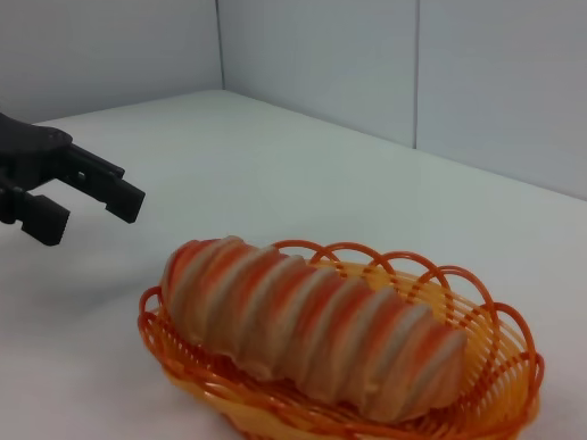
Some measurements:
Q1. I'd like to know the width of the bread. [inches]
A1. About 2.2 inches across.

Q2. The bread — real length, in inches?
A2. Best guess, 5.9 inches.

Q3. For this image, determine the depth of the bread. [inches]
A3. Around 12.2 inches.

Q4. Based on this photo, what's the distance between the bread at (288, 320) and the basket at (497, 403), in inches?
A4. 3.7 inches or so.

